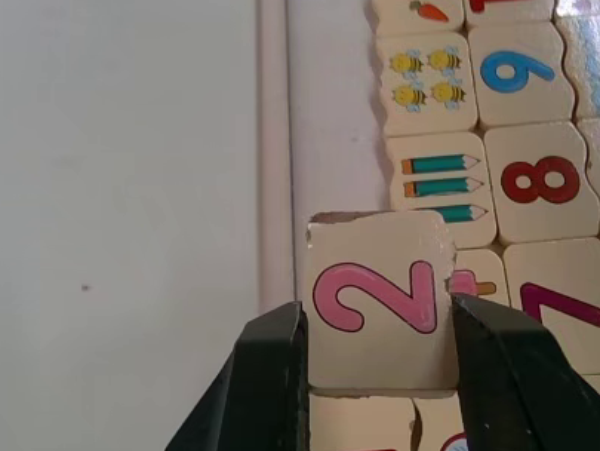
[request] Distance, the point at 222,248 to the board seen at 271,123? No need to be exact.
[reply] 4 cm
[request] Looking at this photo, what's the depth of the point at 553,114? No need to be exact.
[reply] 17 cm
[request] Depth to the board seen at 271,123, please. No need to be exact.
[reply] 18 cm
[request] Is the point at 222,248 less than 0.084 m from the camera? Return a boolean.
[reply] false
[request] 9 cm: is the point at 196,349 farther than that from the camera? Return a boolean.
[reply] true
